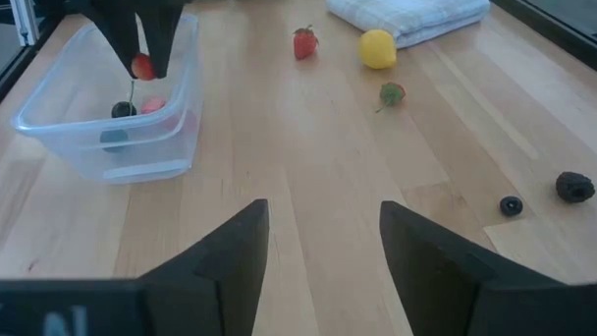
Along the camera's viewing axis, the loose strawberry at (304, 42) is 39cm out.
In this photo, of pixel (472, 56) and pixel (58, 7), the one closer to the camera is pixel (472, 56).
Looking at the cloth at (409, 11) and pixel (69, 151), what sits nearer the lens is pixel (69, 151).
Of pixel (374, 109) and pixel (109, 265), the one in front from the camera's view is pixel (109, 265).
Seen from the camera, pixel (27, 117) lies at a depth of 22cm.
